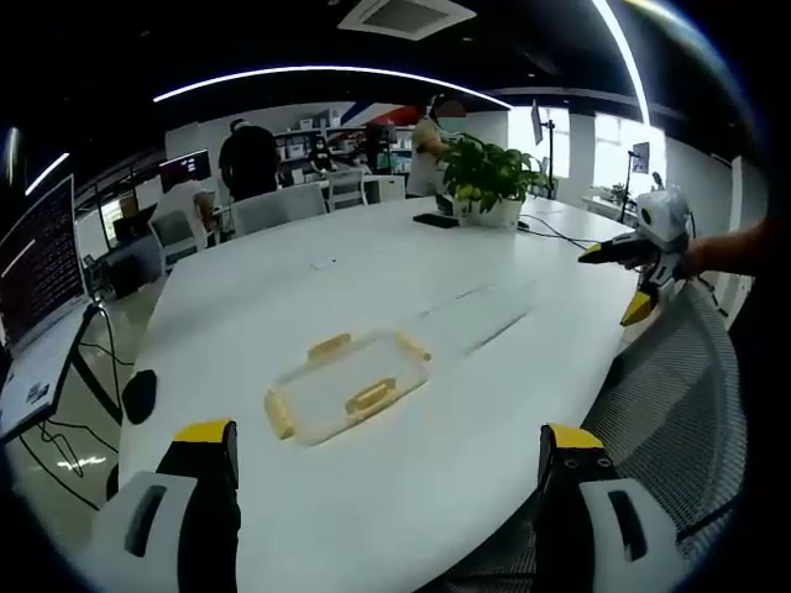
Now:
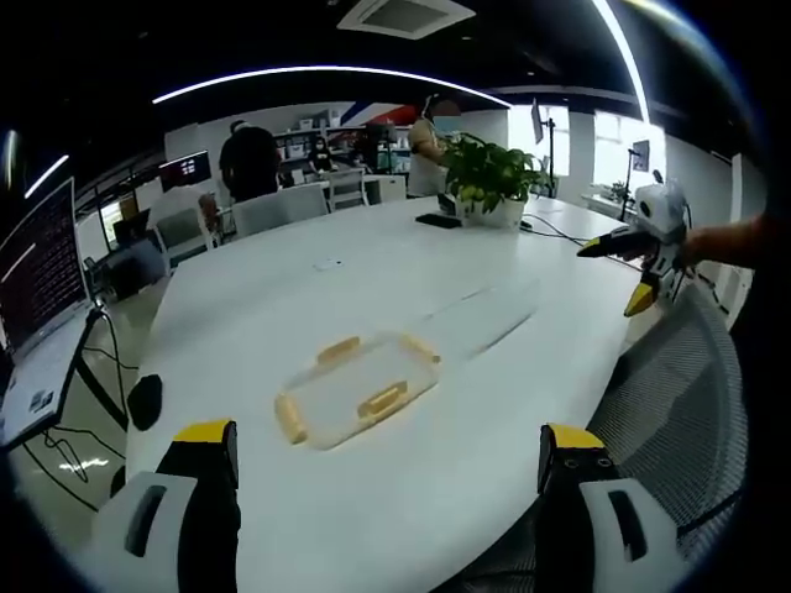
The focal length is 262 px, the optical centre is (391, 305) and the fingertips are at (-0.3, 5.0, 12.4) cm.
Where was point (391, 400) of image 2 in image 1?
[379, 397]
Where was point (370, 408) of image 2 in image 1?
[357, 404]
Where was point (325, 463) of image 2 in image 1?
[317, 460]
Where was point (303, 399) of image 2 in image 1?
[293, 394]
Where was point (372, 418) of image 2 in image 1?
[360, 414]
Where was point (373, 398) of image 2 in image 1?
[361, 394]
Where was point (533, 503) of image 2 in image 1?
[525, 502]
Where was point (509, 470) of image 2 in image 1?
[509, 469]
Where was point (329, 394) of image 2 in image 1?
[319, 390]
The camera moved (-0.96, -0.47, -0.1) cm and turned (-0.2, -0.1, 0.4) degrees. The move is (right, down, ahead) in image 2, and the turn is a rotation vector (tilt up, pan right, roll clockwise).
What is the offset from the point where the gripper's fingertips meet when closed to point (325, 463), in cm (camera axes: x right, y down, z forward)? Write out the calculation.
Match in image 1: (317, 460)
Lens distortion: too large to triangulate
Depth ≈ 21.2 cm
Right of the camera ≈ -6.3 cm
Down from the camera ≈ 15.1 cm
Offset = (right, down, depth) − fingertips = (-6.3, 15.1, 21.2) − (-0.3, 5.0, 12.4) = (-6.0, 10.1, 8.8) cm
Between the fingers? no
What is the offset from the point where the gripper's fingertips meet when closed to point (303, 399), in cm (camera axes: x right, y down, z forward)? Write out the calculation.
Match in image 1: (293, 394)
Lens distortion: small
Without the rotation = (293, 394) rotated by (0.2, 0.1, -0.4) degrees = (294, 394)
Disparity in x = 294 − 303 = -9 px, too small to triangulate
Depth ≈ 28.0 cm
Right of the camera ≈ -10.3 cm
Down from the camera ≈ 10.9 cm
Offset = (right, down, depth) − fingertips = (-10.3, 10.9, 28.0) − (-0.3, 5.0, 12.4) = (-10.0, 5.9, 15.6) cm
Between the fingers? no
